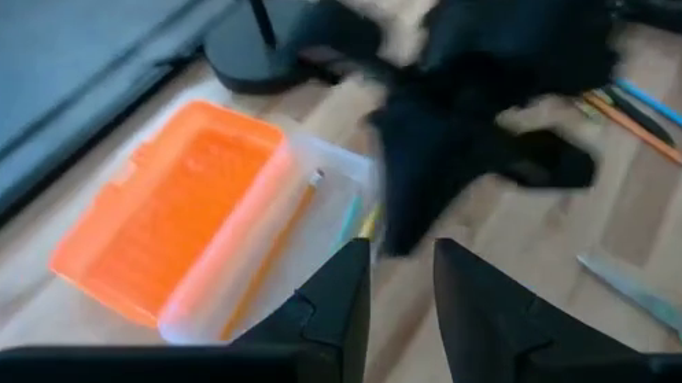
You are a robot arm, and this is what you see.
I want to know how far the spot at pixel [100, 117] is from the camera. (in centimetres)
approximately 52.9 cm
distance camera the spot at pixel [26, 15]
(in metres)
approximately 2.234 m
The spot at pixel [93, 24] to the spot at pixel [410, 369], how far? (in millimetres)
approximately 2355 mm
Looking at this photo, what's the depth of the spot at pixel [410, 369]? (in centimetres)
approximately 34.8 cm
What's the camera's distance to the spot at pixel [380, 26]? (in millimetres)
approximately 200 mm
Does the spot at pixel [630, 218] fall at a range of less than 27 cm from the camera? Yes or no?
no
